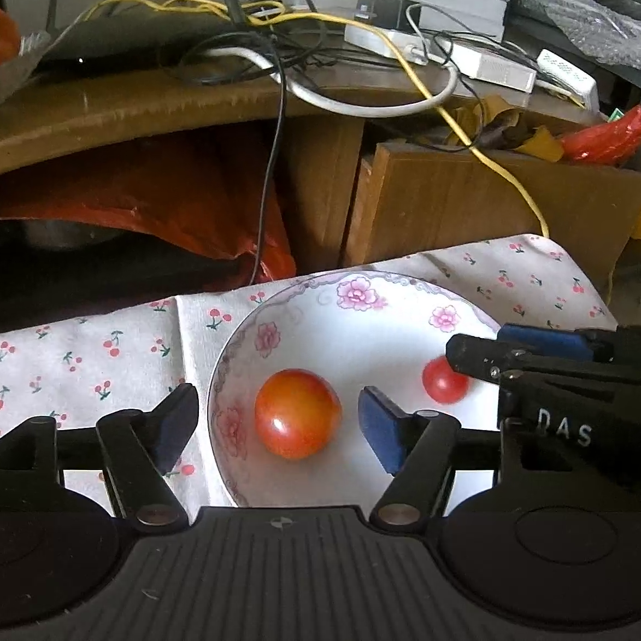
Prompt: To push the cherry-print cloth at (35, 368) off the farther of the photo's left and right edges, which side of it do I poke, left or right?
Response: Left

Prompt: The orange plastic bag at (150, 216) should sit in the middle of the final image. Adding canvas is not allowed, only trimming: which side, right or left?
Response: Right

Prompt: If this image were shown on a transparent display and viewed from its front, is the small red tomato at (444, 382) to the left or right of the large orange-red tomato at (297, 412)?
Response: Right

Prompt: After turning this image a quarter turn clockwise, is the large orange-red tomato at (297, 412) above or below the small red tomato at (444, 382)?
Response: Above

